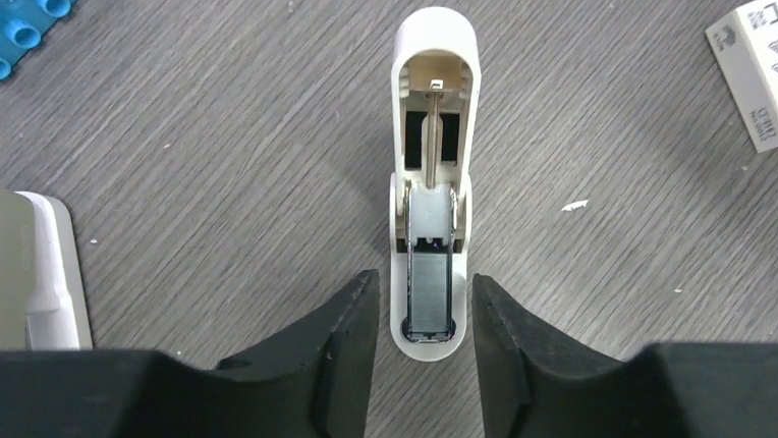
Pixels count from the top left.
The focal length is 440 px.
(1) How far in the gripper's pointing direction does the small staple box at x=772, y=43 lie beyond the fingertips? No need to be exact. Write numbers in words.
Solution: three inches
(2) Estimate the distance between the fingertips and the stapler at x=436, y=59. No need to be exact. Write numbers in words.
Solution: three inches
